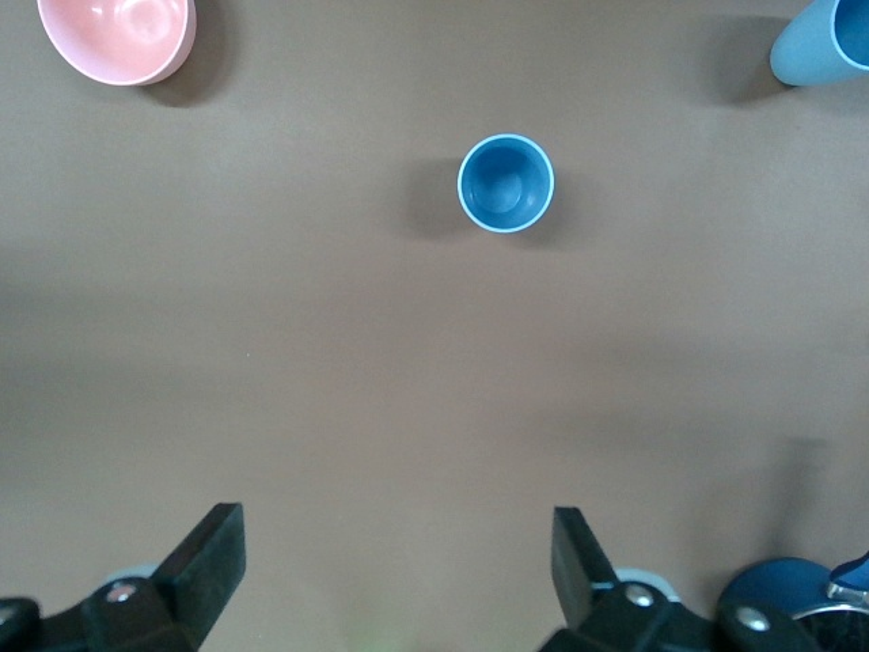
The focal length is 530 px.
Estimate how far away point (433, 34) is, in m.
0.503
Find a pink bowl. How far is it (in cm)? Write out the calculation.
Location: (118, 41)
Edge pixels: (53, 42), (192, 42)
Size in the image = 192 - 53 = 139 px
Actual size ≈ 12.0 cm
Depth = focal length * actual size / size in the image = 530 * 12.0 / 139 = 45.8 cm
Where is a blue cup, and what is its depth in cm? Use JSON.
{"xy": [505, 175], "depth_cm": 52.9}
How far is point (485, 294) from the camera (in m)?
0.558
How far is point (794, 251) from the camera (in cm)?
53.2
